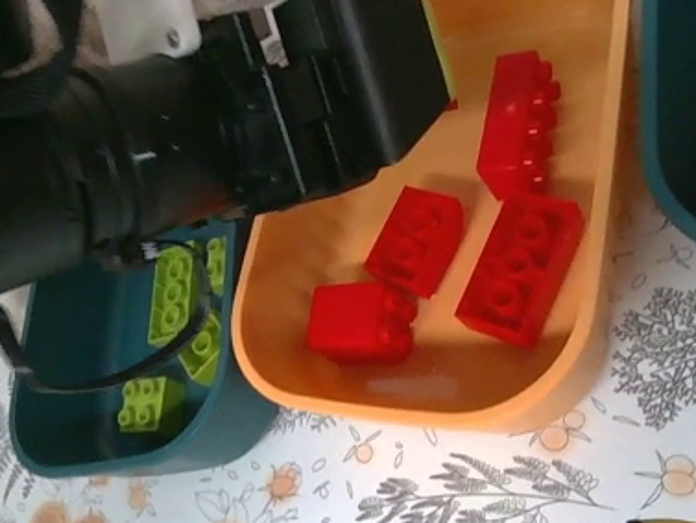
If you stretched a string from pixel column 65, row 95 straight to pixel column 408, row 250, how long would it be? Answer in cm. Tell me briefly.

The distance from pixel column 65, row 95 to pixel column 408, row 250 is 20 centimetres.

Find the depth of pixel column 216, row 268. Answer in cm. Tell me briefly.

Seen from the camera, pixel column 216, row 268 lies at a depth of 42 centimetres.

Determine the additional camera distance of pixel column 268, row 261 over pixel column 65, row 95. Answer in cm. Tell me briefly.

The range offset of pixel column 268, row 261 beyond pixel column 65, row 95 is 17 centimetres.

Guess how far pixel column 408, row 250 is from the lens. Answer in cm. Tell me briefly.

Along the camera's viewing axis, pixel column 408, row 250 is 36 centimetres out.

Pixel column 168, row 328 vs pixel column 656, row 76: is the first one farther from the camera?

yes

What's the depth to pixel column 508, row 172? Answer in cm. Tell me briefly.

The distance from the camera to pixel column 508, row 172 is 34 centimetres.

